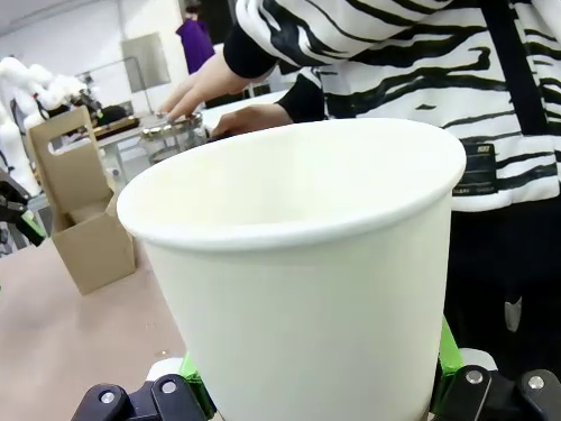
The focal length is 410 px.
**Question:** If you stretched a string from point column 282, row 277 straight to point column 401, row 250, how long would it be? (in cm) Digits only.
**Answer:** 2.0

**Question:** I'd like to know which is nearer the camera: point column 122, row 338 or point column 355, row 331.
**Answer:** point column 355, row 331

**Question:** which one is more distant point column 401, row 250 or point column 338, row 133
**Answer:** point column 338, row 133

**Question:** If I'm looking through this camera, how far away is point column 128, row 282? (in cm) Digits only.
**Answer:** 49.9

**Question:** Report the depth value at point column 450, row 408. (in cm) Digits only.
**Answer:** 8.1

